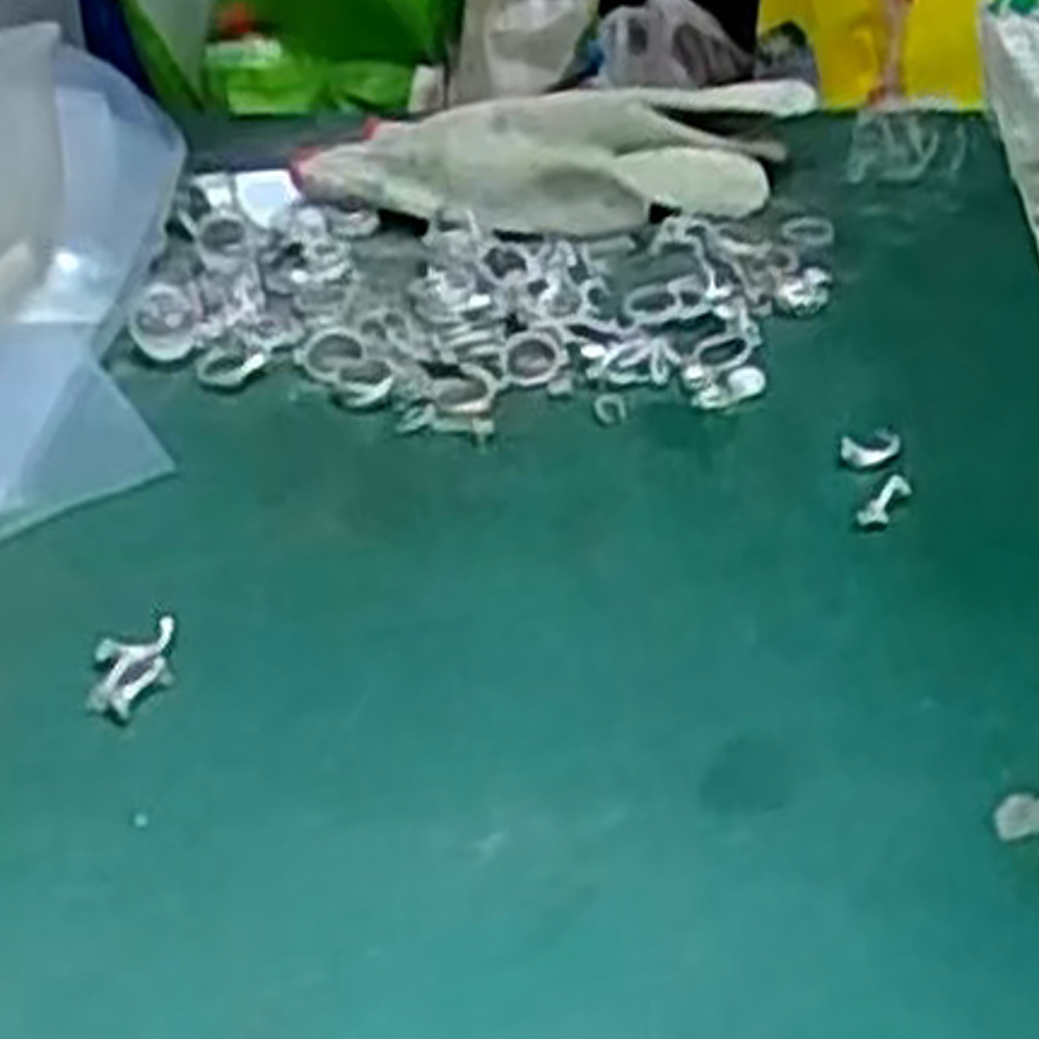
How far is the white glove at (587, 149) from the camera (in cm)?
75.3
